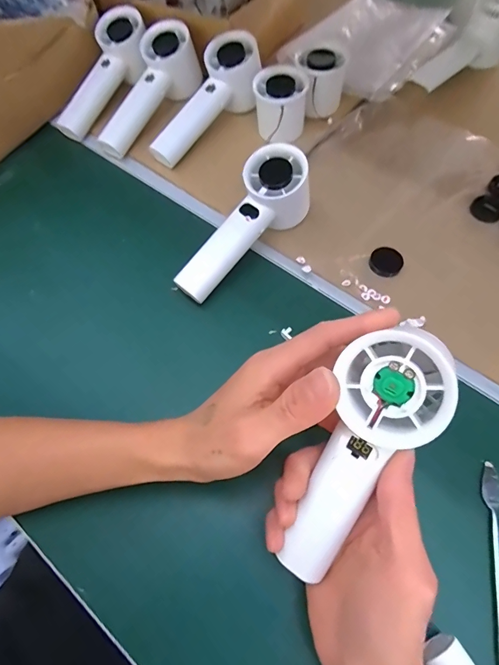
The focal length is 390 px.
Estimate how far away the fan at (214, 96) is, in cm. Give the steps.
Edges: (249, 32), (170, 168)
True size ≈ 17.4 cm
Apparent size = √((249 − 170)² + (168 − 32)²) = 157 px
Distance = focal length × true size ÷ apparent size = 390 × 17.4 ÷ 157 = 43.2 cm
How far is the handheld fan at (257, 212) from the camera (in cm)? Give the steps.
Edges: (296, 147), (199, 304)
True size ≈ 17.2 cm
Apparent size = √((296 − 199)² + (304 − 147)²) = 185 px
Distance = focal length × true size ÷ apparent size = 390 × 17.2 ÷ 185 = 36.3 cm
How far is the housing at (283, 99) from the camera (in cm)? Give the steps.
Edges: (279, 64), (278, 142)
True size ≈ 8.2 cm
Apparent size = √((279 − 278)² + (142 − 64)²) = 78 px
Distance = focal length × true size ÷ apparent size = 390 × 8.2 ÷ 78 = 41.0 cm
